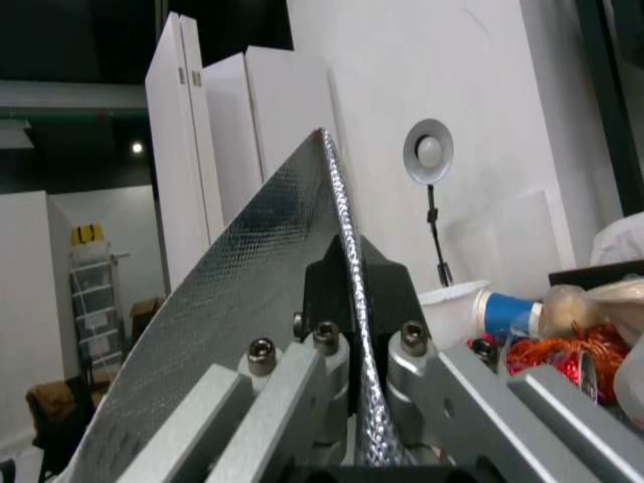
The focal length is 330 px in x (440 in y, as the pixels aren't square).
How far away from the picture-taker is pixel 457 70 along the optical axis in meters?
1.026

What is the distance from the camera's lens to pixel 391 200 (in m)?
1.356

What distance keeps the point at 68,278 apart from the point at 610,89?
4459 millimetres

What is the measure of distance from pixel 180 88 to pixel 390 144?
0.810 metres

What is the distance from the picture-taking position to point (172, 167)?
1.314 m

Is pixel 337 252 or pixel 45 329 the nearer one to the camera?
pixel 337 252

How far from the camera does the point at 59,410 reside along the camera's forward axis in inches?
84.28

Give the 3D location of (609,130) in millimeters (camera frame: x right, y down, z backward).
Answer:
(708, -210, -802)

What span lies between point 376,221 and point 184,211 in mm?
799

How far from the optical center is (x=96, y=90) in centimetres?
424.7

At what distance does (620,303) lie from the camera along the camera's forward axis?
0.432m

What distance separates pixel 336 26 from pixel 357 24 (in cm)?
18.2

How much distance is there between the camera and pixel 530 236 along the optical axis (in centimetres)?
83.2

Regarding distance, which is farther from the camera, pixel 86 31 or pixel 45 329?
pixel 86 31

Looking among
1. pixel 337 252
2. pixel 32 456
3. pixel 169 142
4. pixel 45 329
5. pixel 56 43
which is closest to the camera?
pixel 337 252

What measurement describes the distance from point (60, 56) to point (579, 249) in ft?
16.771

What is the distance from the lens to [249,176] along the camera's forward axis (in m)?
1.435

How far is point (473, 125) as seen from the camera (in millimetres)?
994

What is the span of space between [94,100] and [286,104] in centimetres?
401.1

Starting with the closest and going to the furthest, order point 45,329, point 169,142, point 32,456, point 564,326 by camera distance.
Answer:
point 564,326
point 169,142
point 32,456
point 45,329

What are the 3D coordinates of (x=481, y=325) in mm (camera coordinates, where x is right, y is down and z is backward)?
(316, 123, -653)

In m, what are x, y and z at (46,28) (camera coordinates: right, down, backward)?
(-3.007, -1.751, -3.516)
